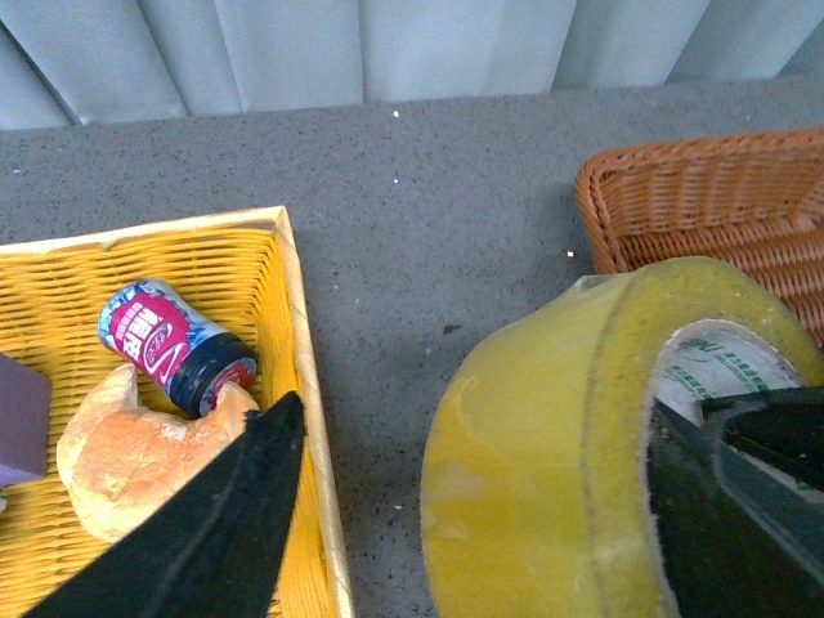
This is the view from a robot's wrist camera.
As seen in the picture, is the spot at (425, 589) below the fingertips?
yes
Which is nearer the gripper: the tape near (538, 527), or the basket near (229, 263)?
the tape
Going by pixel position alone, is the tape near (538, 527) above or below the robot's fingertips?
below
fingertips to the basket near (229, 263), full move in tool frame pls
left by 11.8 cm; down by 5.8 cm; forward by 20.1 cm
